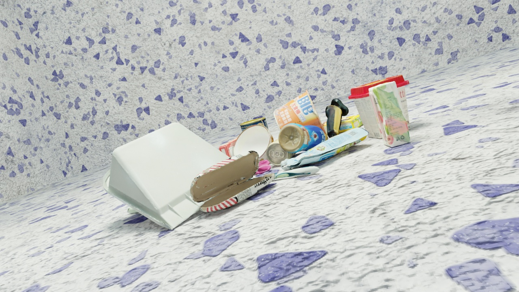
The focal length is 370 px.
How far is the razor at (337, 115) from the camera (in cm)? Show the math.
Edges: (342, 103), (327, 136)
Physical size across the view: about 10.2 cm
Size in pixels = sqrt((342 - 327)^2 + (136 - 103)^2) = 36 px
Depth = focal length * physical size / size in pixels = 370 * 10.2 / 36 = 104.8 cm
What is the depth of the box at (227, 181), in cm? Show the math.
Edges: (201, 210), (273, 173)
Physical size across the view: about 14.6 cm
Size in pixels = sqrt((273 - 201)^2 + (210 - 173)^2) = 81 px
Depth = focal length * physical size / size in pixels = 370 * 14.6 / 81 = 66.7 cm
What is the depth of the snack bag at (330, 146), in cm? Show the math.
Edges: (284, 169), (366, 130)
Physical size across the view: about 19.4 cm
Size in pixels = sqrt((366 - 284)^2 + (169 - 130)^2) = 91 px
Depth = focal length * physical size / size in pixels = 370 * 19.4 / 91 = 78.9 cm
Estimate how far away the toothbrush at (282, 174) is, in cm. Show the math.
Edges: (254, 177), (319, 168)
Physical size across the view: about 13.0 cm
Size in pixels = sqrt((319 - 254)^2 + (177 - 168)^2) = 66 px
Depth = focal length * physical size / size in pixels = 370 * 13.0 / 66 = 72.9 cm
